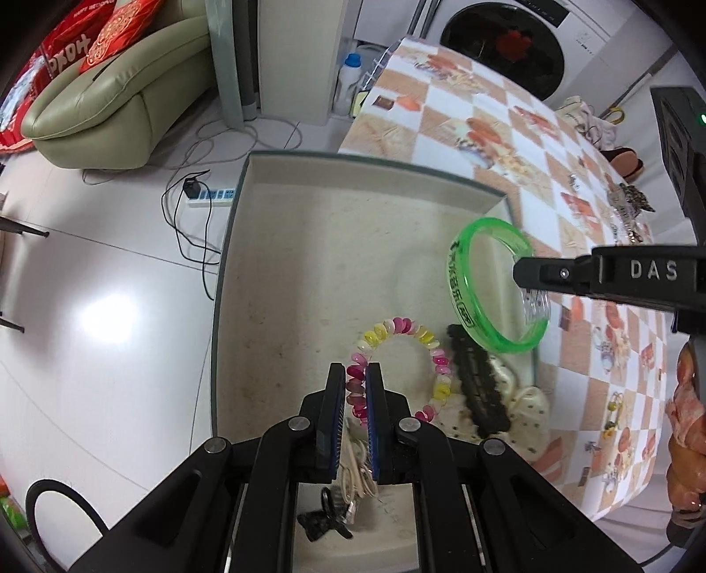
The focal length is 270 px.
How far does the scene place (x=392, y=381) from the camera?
171 millimetres

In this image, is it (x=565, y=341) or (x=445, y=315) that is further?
(x=565, y=341)

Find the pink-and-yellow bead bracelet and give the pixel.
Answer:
(399, 366)

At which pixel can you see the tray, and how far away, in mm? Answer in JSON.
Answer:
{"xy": [274, 273], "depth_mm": 173}

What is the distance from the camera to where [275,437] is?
0.219 feet

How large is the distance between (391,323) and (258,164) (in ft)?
0.463

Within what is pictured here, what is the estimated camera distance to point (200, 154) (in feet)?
2.560

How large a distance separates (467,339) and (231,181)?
0.895 meters

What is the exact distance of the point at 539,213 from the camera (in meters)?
0.252

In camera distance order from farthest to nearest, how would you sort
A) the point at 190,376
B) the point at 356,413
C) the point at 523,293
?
the point at 190,376 → the point at 523,293 → the point at 356,413

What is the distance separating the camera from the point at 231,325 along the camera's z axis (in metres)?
0.149

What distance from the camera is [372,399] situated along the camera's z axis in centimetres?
8.9

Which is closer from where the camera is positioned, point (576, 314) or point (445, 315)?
point (445, 315)

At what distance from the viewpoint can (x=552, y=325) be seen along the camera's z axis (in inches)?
8.62

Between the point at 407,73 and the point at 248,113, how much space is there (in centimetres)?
82.2

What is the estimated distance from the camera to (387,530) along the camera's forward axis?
0.471 ft

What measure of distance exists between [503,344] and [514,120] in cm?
38.4

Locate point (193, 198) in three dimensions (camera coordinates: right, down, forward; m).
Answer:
(-0.518, -0.328, 0.707)

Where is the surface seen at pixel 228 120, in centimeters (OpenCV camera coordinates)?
(-48.3, -68.6, 77.7)
